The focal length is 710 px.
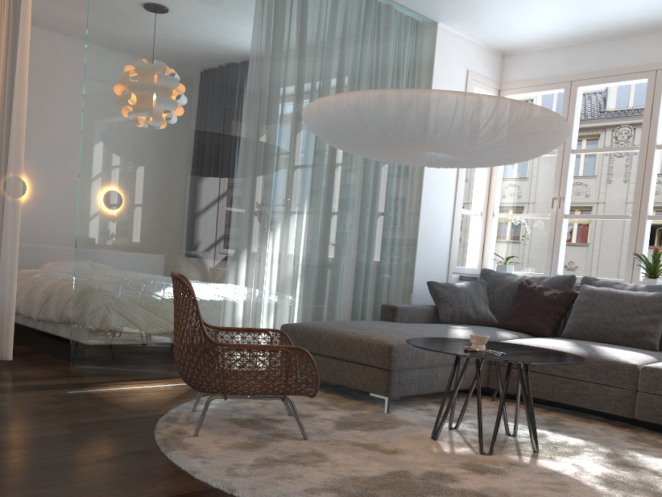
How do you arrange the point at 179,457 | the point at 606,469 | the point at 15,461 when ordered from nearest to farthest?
the point at 15,461
the point at 179,457
the point at 606,469

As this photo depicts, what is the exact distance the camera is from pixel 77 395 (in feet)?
12.4

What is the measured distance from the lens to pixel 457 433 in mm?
3537

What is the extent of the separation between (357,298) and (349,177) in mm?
899

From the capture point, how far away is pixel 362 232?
5.38m

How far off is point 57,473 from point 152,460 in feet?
1.21

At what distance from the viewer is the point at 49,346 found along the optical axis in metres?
5.07

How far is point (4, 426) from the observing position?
119 inches

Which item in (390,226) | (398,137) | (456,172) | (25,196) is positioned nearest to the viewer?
(398,137)

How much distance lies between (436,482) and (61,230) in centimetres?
554

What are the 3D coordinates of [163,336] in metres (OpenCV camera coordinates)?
(-1.00, 0.52, 4.22)

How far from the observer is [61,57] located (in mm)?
7130

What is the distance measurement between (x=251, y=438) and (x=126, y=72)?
2.15m

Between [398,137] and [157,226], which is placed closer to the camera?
[398,137]

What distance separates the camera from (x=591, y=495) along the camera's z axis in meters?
2.66

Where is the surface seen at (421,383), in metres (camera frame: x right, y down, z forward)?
(0.53, 0.79, 4.12)

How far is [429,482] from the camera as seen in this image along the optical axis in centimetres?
268

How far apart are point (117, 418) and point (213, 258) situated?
138 centimetres

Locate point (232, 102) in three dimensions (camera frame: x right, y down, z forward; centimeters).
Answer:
(-61, -89, 452)

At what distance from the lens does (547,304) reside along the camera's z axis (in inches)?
201

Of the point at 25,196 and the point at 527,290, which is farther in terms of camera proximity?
the point at 25,196

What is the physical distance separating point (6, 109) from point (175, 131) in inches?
46.2

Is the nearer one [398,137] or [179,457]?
[179,457]
